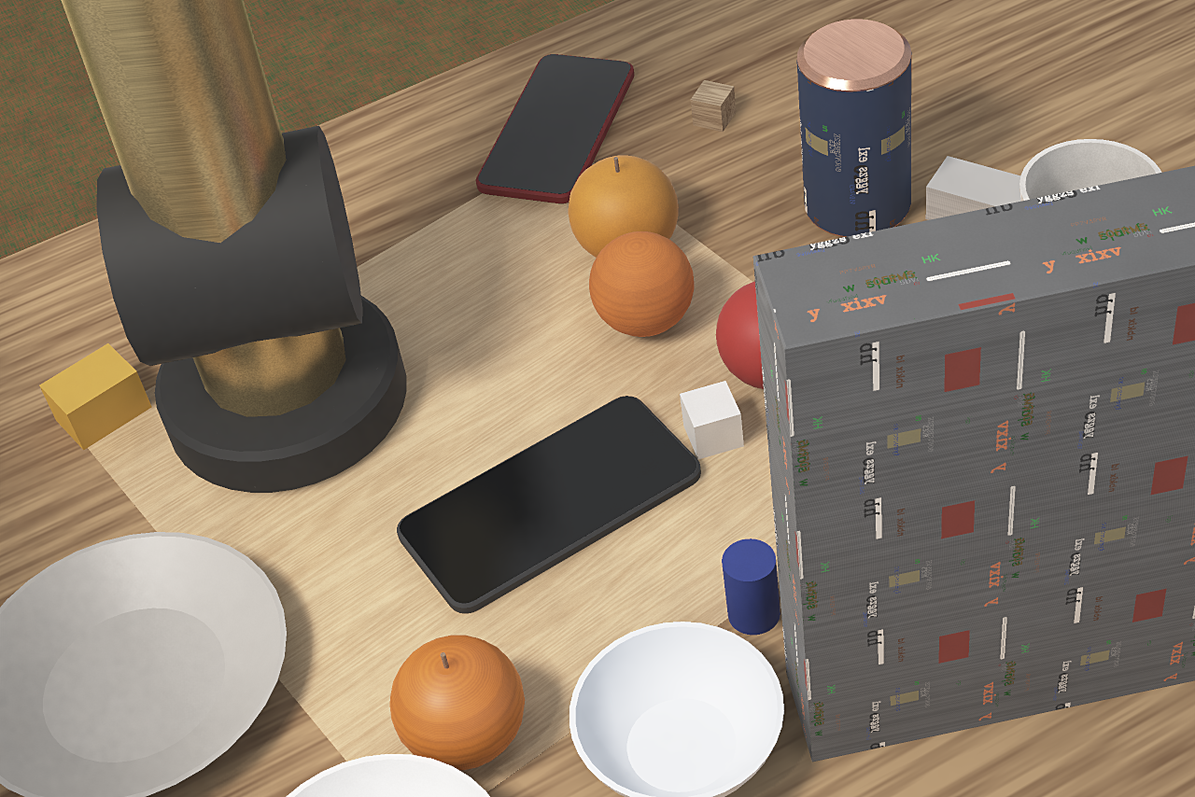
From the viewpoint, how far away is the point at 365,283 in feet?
3.952

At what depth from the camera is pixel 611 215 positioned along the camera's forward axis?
114.4 centimetres

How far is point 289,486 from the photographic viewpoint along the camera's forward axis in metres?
1.085

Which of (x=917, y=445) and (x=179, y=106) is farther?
(x=179, y=106)

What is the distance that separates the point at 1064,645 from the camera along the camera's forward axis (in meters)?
0.895

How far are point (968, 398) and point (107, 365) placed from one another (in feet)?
1.894

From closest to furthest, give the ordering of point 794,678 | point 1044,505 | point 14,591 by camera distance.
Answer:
point 1044,505 < point 794,678 < point 14,591

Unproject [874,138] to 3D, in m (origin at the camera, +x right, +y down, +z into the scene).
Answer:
(0.162, -0.152, 1.118)

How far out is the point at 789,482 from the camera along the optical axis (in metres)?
0.792

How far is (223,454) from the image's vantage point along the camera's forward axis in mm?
1072

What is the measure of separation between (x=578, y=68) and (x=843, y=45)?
256 mm

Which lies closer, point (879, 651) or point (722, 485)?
point (879, 651)

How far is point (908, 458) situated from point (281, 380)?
0.420 m

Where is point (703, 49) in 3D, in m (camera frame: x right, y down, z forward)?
(0.073, -0.242, 1.327)

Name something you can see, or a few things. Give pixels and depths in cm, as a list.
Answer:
- bowl [676,712]: 95.5 cm
- ball [641,284]: 109.8 cm

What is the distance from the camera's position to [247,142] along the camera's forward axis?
0.971 metres

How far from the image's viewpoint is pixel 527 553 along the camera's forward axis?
1.030 meters

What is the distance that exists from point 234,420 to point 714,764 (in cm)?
34.7
